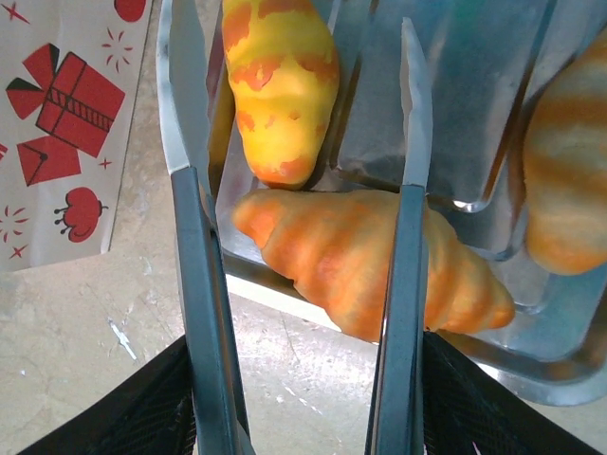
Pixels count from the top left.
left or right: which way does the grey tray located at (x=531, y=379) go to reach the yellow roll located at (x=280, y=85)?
left

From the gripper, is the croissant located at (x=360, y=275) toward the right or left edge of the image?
right

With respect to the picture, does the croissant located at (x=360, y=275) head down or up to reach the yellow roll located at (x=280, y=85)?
up

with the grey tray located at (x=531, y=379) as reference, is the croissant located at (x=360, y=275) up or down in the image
up

